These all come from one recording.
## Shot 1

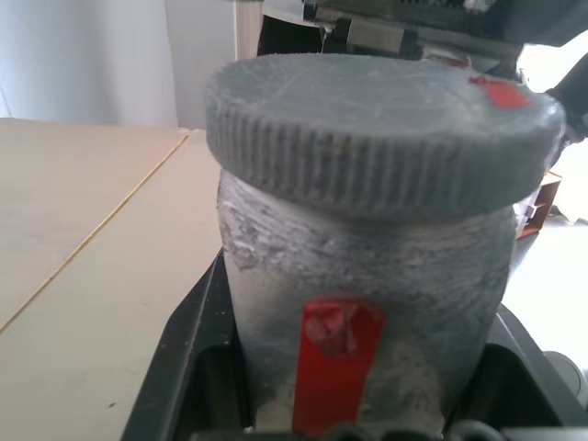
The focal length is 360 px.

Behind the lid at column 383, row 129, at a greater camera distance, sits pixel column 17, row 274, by 0.272 meters.
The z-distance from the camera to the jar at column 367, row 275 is 0.058 meters.
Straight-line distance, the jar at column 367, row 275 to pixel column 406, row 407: 0.024 meters.
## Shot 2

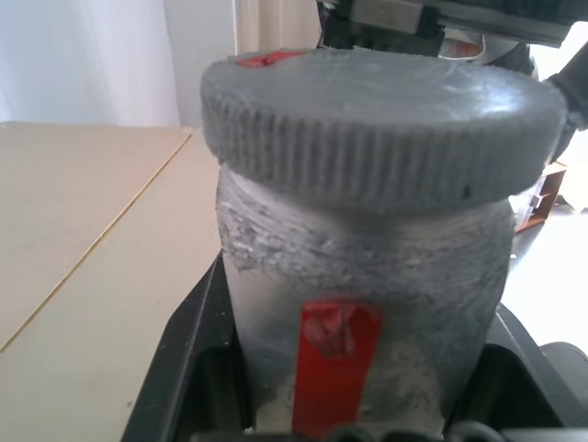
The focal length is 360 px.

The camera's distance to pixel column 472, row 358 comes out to 0.061 meters.
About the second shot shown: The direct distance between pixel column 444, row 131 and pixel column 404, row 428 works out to 0.050 meters.
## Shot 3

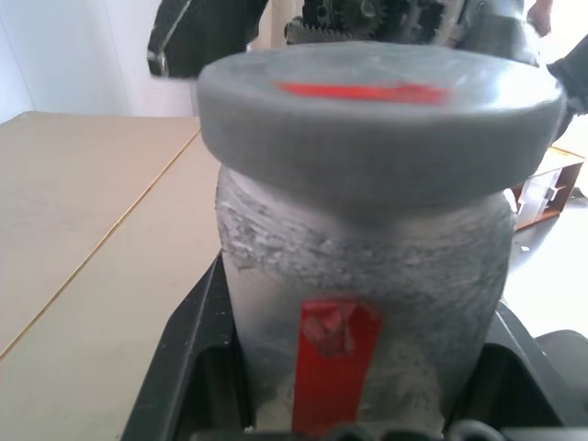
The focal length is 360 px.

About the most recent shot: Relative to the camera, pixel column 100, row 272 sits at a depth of 0.334 meters.
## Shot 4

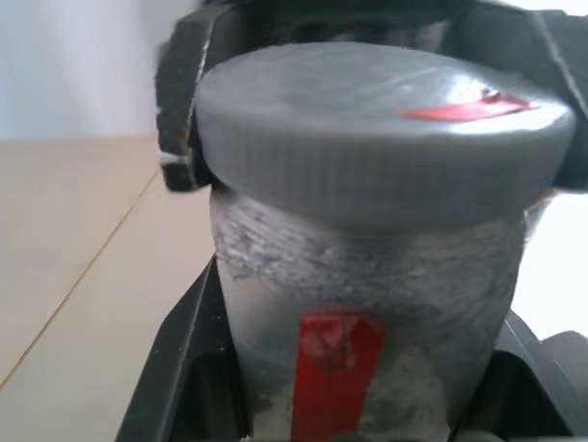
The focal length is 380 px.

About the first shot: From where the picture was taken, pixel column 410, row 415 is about 0.061 meters away.
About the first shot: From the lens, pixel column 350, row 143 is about 0.050 meters away.
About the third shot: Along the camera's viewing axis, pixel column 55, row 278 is 0.326 meters out.
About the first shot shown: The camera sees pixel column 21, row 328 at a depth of 0.270 meters.
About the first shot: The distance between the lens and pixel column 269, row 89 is 0.061 meters.
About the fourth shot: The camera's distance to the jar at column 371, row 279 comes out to 0.059 meters.
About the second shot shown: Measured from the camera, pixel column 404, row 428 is 0.062 meters away.
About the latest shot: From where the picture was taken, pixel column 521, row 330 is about 0.067 meters away.
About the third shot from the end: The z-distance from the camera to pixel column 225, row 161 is 0.058 meters.
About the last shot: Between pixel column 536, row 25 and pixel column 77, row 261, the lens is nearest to pixel column 536, row 25.
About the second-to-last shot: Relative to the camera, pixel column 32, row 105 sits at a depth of 0.798 meters.
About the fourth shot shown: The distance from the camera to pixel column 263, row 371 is 0.061 meters.
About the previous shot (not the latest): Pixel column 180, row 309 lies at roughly 0.066 meters from the camera.
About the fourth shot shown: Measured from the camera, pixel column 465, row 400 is 0.063 meters away.
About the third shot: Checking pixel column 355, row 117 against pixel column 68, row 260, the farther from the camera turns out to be pixel column 68, row 260.
